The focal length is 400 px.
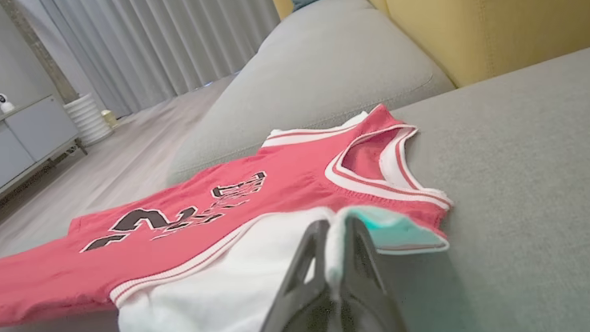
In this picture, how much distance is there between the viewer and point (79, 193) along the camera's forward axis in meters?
2.291

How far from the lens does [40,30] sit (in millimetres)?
3611

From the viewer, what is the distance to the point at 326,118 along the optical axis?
66.8 cm

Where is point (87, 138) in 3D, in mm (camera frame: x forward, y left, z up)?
(3433, 1699, 222)

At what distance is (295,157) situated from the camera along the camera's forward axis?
375 millimetres

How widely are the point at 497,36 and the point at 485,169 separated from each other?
1.185 ft

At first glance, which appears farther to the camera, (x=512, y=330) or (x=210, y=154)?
(x=210, y=154)

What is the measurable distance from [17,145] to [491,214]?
3.072 m

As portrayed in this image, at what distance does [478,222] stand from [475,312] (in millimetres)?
65

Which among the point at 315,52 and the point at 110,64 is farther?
the point at 110,64

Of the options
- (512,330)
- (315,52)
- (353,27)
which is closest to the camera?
(512,330)

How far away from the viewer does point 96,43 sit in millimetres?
3915

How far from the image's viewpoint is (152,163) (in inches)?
87.71

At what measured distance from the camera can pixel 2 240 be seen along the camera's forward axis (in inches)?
82.17

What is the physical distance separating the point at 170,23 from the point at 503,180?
157.21 inches

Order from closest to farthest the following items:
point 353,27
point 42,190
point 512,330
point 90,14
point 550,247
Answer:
point 512,330
point 550,247
point 353,27
point 42,190
point 90,14

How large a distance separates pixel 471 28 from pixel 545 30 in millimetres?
98

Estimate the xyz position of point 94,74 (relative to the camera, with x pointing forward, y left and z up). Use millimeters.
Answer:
(4050, 1921, 868)

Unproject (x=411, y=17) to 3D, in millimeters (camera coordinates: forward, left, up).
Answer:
(988, -289, 369)

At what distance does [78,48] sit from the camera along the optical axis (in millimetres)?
3933

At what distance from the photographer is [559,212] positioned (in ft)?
0.694

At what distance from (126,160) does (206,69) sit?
1696 millimetres

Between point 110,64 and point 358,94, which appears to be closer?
point 358,94
